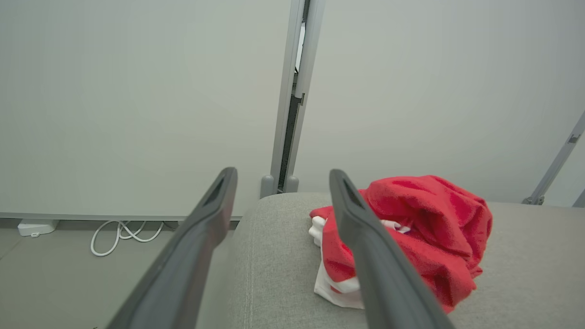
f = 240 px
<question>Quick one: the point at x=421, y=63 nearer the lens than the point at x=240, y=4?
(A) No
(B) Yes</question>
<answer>(A)</answer>
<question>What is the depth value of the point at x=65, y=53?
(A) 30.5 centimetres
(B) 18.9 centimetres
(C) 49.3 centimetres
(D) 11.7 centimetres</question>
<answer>(C)</answer>
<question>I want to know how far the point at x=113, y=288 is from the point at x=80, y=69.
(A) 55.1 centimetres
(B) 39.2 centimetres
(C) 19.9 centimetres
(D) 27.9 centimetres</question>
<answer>(A)</answer>
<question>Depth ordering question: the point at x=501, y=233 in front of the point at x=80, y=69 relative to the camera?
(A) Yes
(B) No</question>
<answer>(A)</answer>
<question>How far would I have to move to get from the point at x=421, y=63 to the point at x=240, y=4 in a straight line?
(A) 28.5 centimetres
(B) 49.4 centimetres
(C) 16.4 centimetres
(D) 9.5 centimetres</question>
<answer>(B)</answer>
